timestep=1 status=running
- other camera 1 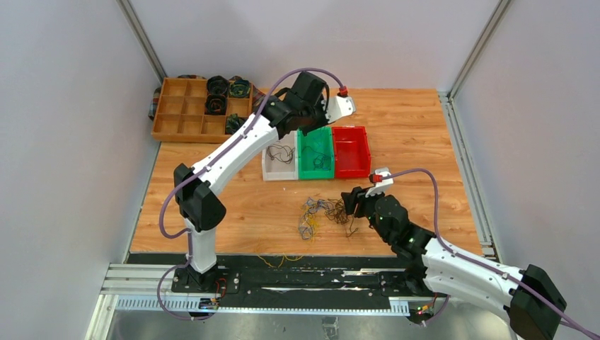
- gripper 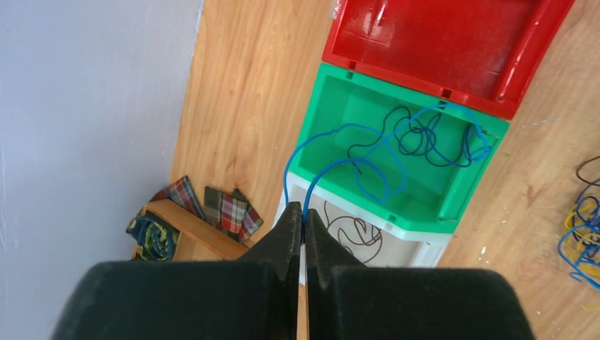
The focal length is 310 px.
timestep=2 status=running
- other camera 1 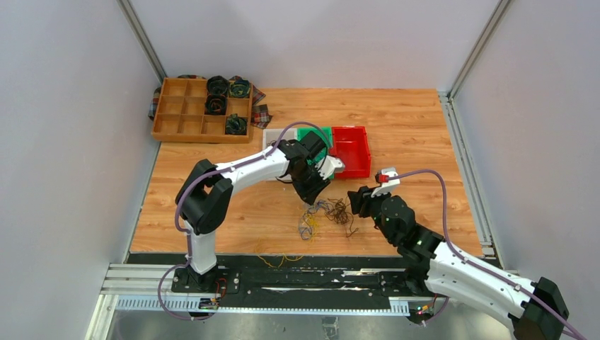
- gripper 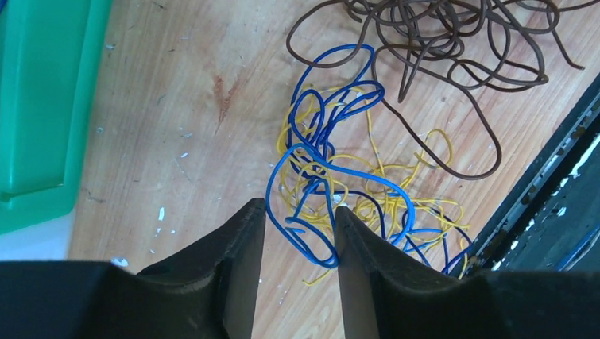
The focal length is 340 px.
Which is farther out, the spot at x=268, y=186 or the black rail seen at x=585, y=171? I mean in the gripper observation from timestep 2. The black rail seen at x=585, y=171.
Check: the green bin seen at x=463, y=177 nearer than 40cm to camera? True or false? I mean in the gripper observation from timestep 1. True.
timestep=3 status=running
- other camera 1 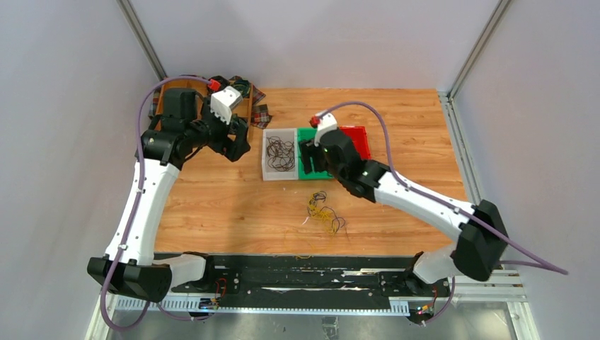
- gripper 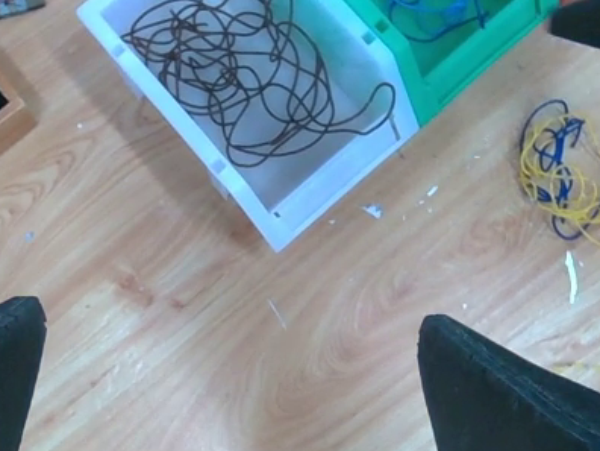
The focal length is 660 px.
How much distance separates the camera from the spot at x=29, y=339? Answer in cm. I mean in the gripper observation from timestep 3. 13.6cm.
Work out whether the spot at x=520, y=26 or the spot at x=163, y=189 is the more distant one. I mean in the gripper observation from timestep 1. The spot at x=163, y=189.
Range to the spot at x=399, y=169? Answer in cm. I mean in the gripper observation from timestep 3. 45.1cm.
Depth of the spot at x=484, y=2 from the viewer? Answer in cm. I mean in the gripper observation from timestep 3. 45.7cm.
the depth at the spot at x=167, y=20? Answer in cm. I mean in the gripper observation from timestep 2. 14.8cm.
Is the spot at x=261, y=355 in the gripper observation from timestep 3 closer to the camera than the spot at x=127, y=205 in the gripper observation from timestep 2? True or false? False.
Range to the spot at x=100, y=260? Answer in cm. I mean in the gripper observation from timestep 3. 42.9cm.
